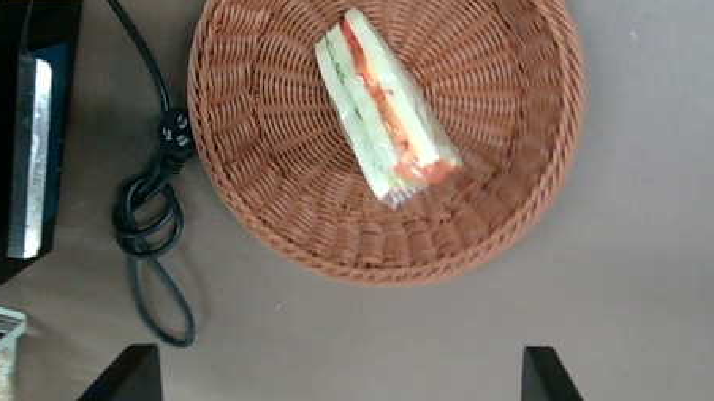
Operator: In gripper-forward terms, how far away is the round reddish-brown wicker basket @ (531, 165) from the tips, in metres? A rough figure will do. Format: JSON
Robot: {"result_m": 0.31}
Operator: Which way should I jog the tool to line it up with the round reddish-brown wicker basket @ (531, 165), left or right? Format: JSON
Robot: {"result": "right"}
